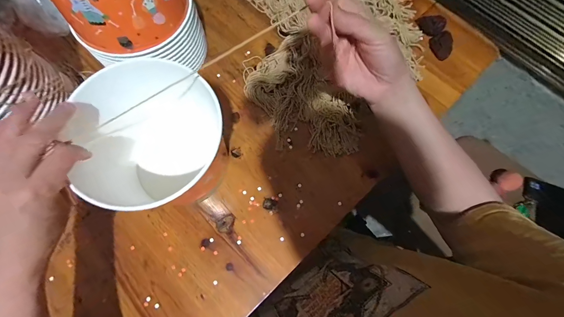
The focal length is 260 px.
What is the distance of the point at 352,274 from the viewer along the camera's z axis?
0.315 metres

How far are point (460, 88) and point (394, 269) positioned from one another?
31.9cm

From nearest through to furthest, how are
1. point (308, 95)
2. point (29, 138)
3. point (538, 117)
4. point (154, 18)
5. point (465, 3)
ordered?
1. point (29, 138)
2. point (154, 18)
3. point (308, 95)
4. point (538, 117)
5. point (465, 3)

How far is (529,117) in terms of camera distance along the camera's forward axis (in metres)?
1.126

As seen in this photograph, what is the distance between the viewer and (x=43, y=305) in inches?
9.39

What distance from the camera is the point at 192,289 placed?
1.141 feet

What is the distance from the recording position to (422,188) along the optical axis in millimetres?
337

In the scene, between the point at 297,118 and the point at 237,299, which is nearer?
the point at 237,299

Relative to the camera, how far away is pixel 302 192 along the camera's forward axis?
386 millimetres

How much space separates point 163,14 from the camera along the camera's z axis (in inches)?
12.81

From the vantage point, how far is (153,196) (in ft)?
1.225

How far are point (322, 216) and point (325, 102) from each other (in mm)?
169

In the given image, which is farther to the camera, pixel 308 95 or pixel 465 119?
pixel 465 119

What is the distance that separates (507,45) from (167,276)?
1640mm

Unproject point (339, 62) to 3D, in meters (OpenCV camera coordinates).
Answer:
(0.062, -0.103, 0.284)

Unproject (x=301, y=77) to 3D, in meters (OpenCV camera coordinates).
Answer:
(0.030, -0.125, 0.409)

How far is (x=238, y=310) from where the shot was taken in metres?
0.343

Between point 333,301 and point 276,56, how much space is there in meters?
0.357

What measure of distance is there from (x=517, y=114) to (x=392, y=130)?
124.0 cm

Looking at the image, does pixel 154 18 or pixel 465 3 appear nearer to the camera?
pixel 154 18

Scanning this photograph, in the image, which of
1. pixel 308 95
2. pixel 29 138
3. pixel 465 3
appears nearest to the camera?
pixel 29 138

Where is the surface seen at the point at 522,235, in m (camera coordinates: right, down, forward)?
(0.224, 0.072, 0.245)

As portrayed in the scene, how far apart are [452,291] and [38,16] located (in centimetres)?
64.5
